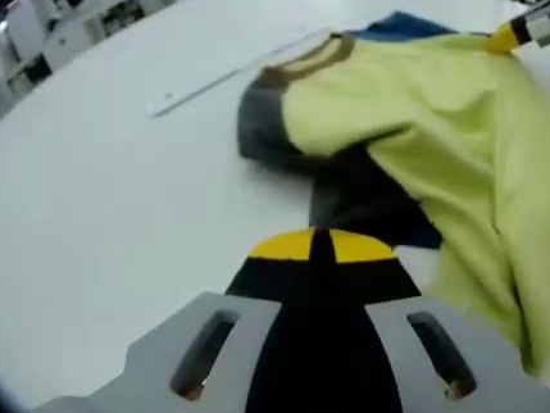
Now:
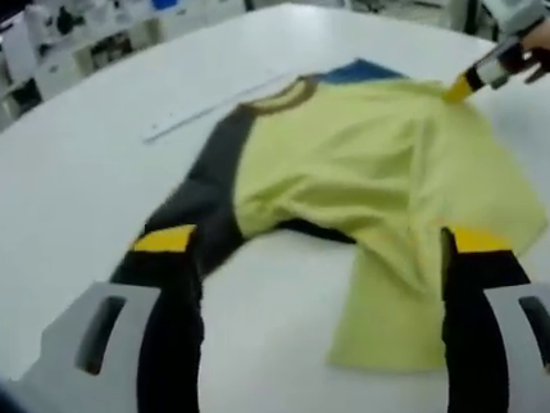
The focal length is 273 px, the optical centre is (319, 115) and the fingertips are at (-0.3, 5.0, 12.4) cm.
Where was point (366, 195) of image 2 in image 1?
[435, 167]
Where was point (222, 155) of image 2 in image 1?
[258, 126]
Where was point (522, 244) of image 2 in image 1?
out of view
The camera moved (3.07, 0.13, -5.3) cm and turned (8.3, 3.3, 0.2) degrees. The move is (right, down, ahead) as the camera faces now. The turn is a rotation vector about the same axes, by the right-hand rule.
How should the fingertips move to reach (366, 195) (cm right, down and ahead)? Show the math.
Same point in image 1: (435, 167)
Lens distortion: too large to triangulate
Depth ≈ 21.2 cm
Right of the camera ≈ 3.8 cm
Down from the camera ≈ 6.5 cm
Offset = (right, down, depth) − fingertips = (3.8, 6.5, 21.2) − (-0.3, 5.0, 12.4) = (4.1, 1.5, 8.8) cm
Between the fingers? no
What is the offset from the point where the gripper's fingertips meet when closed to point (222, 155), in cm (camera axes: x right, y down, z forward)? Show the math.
Same point in image 1: (258, 126)
Lens distortion: too large to triangulate
Depth ≈ 29.4 cm
Right of the camera ≈ -11.0 cm
Down from the camera ≈ 4.6 cm
Offset = (right, down, depth) − fingertips = (-11.0, 4.6, 29.4) − (-0.3, 5.0, 12.4) = (-10.7, -0.4, 17.0) cm
Between the fingers? no
